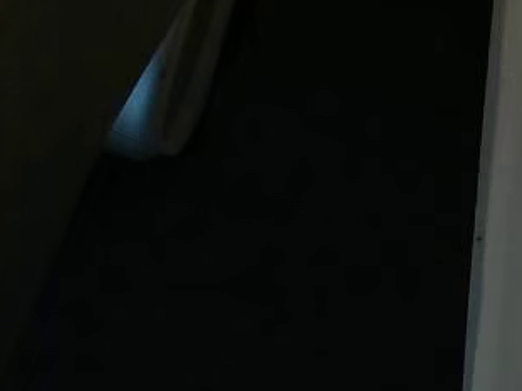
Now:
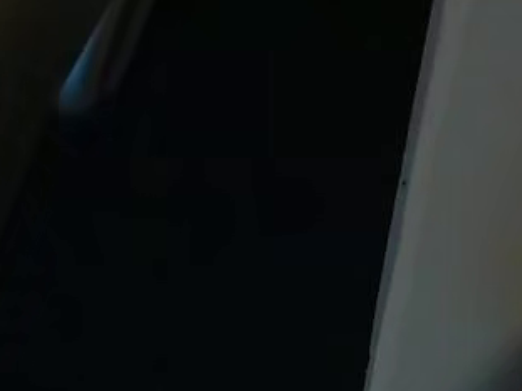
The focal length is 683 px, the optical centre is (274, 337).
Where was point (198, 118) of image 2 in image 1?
[252, 200]
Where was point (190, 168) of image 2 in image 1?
[249, 251]
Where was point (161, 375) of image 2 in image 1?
out of view
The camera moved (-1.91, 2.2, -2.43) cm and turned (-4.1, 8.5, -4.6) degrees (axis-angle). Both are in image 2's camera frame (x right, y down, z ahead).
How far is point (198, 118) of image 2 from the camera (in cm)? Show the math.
Match in image 1: (252, 200)
Lens distortion: small
With the camera's turn undone = (252, 200) rotated by (4.1, -8.5, 4.6) degrees = (162, 140)
Parallax in x = 162 − 198 = -36 px
Pixels from centre = 162 − 274 = -112 px
Depth = (focal length × move right − pixels from centre × move ahead) ÷ parallax = (683 × (-1.91) − (-112) × (-2.43)) ÷ (-36) = (-1304.53 − 272.16) ÷ (-36) = -1576.69 ÷ (-36) = 43.8 cm
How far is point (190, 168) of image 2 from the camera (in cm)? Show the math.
Match in image 1: (249, 251)
Lens distortion: small
With the camera's turn undone = (249, 251) rotated by (4.1, -8.5, 4.6) degrees = (155, 193)
Parallax in x = 155 − 190 = -35 px
Pixels from centre = 155 − 274 = -119 px
Depth = (focal length × move right − pixels from centre × move ahead) ÷ parallax = (683 × (-1.91) − (-119) × (-2.43)) ÷ (-35) = (-1304.53 − 289.17) ÷ (-35) = -1593.7 ÷ (-35) = 45.5 cm
